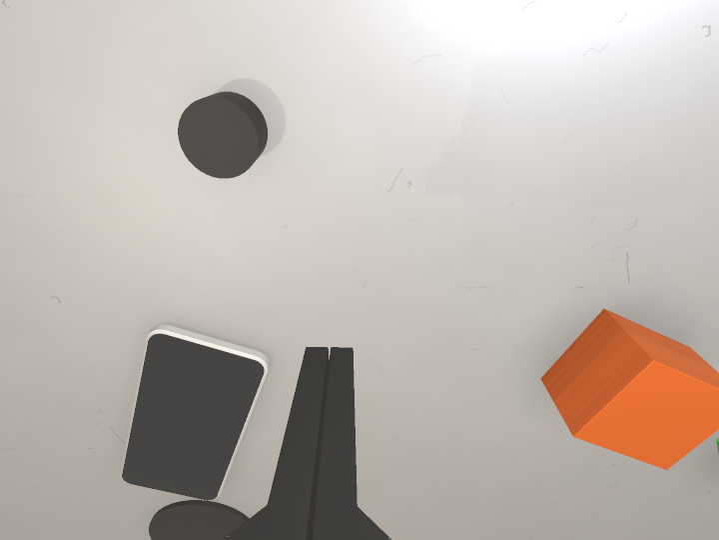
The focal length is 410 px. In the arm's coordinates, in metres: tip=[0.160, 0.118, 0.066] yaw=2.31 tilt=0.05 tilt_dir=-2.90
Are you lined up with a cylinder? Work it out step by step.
Cylinder: pixel (223, 134)
Spot straight below the gripper: (340, 222)
Error right in the picture ≈ -0.048 m
Error up in the picture ≈ 0.051 m
Picture right, in the arm's axes = (cos(yaw), sin(yaw)) = (cos(2.31), sin(2.31)) = (-0.674, 0.739)
Picture up, in the arm's axes = (-sin(yaw), cos(yaw)) = (-0.739, -0.674)
Move = error right × picture right + error up × picture up = -0.048 × (-0.674, 0.739) + 0.051 × (-0.739, -0.674) = (-0.005, -0.070) m
New position = tip + move = (0.160, 0.118) + (-0.005, -0.070) = (0.155, 0.048) m
Distance to move = √((-0.005)² + (-0.070)²) = 0.070 m
Lined up (within 0.02 m)? 0.070 ≥ 0.02, so no
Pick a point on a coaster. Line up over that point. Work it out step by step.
Coaster: pixel (195, 521)
Spot straight below the gripper: (340, 222)
Error right in the picture ≈ -0.129 m
Error up in the picture ≈ -0.268 m
Picture right, in the arm's axes = (cos(yaw), sin(yaw)) = (cos(2.31), sin(2.31)) = (-0.674, 0.739)
Picture up, in the arm's axes = (-sin(yaw), cos(yaw)) = (-0.739, -0.674)
Move = error right × picture right + error up × picture up = -0.129 × (-0.674, 0.739) + (-0.268) × (-0.739, -0.674) = (0.285, 0.085) m
New position = tip + move = (0.160, 0.118) + (0.285, 0.085) = (0.445, 0.203) m
Distance to move = √(0.285² + 0.085²) = 0.297 m
Already lined up (within 0.02 m)? 0.297 ≥ 0.02, so no
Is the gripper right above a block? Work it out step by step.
Block: pixel (635, 391)
Spot straight below the gripper: (340, 222)
Error right in the picture ≈ 0.158 m
Error up in the picture ≈ -0.079 m
Picture right, in the arm's axes = (cos(yaw), sin(yaw)) = (cos(2.31), sin(2.31)) = (-0.674, 0.739)
Picture up, in the arm's axes = (-sin(yaw), cos(yaw)) = (-0.739, -0.674)
Move = error right × picture right + error up × picture up = 0.158 × (-0.674, 0.739) + (-0.079) × (-0.739, -0.674) = (-0.048, 0.170) m
New position = tip + move = (0.160, 0.118) + (-0.048, 0.170) = (0.112, 0.288) m
Distance to move = √((-0.048)² + 0.170²) = 0.177 m
Lined up (within 0.02 m)? 0.177 ≥ 0.02, so no
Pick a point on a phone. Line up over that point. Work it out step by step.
Phone: pixel (190, 411)
Spot straight below the gripper: (340, 222)
Error right in the picture ≈ -0.105 m
Error up in the picture ≈ -0.133 m
Picture right, in the arm's axes = (cos(yaw), sin(yaw)) = (cos(2.31), sin(2.31)) = (-0.674, 0.739)
Picture up, in the arm's axes = (-sin(yaw), cos(yaw)) = (-0.739, -0.674)
Move = error right × picture right + error up × picture up = -0.105 × (-0.674, 0.739) + (-0.133) × (-0.739, -0.674) = (0.169, 0.012) m
New position = tip + move = (0.160, 0.118) + (0.169, 0.012) = (0.329, 0.130) m
Distance to move = √(0.169² + 0.012²) = 0.169 m
Already lined up (within 0.02 m)? 0.169 ≥ 0.02, so no
